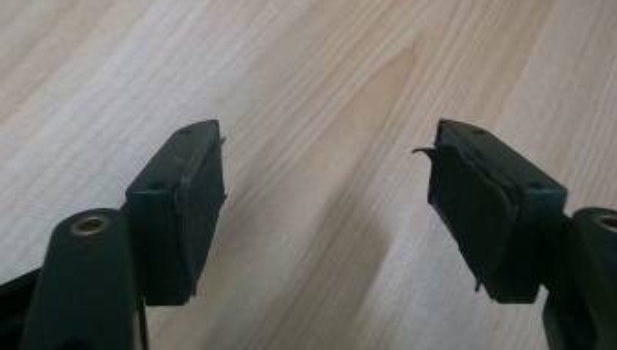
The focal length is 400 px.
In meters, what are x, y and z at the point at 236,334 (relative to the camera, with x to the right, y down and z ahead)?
(-0.019, 0.041, 0.104)

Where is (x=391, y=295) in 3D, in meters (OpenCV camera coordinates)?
(0.023, 0.034, 0.115)

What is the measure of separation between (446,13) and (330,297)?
0.115m

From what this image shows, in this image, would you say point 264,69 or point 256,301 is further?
point 264,69

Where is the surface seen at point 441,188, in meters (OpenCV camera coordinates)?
(0.032, 0.003, 0.098)

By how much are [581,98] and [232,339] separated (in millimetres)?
150

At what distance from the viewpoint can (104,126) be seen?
0.379 ft

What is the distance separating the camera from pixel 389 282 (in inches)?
4.56

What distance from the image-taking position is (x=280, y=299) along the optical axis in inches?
4.30

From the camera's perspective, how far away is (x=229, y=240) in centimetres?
11.2

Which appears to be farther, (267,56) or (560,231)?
(267,56)

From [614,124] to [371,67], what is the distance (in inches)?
3.75

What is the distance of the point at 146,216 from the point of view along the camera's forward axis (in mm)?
70

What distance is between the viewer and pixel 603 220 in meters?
0.070

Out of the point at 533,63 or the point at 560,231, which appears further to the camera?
the point at 533,63

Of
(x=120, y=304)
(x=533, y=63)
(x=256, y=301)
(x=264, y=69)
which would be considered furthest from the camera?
(x=533, y=63)

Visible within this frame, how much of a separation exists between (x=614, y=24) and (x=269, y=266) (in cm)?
17.6

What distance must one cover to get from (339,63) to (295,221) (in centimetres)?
5.8

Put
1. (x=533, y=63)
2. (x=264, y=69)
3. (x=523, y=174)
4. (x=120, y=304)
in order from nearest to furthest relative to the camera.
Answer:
(x=120, y=304) < (x=523, y=174) < (x=264, y=69) < (x=533, y=63)

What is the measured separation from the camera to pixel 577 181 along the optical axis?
5.46 inches

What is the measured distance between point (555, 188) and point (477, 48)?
0.319ft

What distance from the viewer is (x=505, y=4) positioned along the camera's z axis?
0.527ft

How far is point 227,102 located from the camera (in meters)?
0.125
